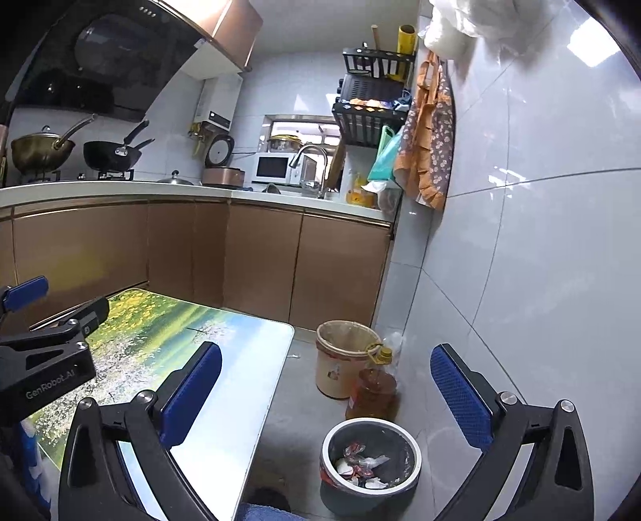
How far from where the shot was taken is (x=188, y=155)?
4.711 ft

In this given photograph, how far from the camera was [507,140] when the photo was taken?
1.141ft

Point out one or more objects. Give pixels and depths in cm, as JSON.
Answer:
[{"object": "grey bin", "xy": [371, 465], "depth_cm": 52.7}]

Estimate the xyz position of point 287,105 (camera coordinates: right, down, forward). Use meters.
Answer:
(-0.306, -1.330, 1.615)

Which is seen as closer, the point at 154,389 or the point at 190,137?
the point at 154,389

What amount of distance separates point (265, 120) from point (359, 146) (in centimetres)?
80.5

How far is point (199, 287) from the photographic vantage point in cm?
117.6

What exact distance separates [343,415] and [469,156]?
1.028 metres

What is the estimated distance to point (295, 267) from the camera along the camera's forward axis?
1303mm

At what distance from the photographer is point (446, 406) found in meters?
0.442

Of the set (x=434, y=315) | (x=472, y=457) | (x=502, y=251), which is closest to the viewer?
(x=472, y=457)

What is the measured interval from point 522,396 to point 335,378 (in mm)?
797

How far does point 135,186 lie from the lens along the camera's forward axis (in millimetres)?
625

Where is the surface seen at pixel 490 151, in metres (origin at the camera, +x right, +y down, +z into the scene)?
(0.385, -0.287, 0.432)

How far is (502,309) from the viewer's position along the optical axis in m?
0.341

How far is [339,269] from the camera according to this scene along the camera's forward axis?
1262 mm

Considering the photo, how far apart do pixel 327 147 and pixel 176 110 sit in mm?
1148

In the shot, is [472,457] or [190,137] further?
[190,137]
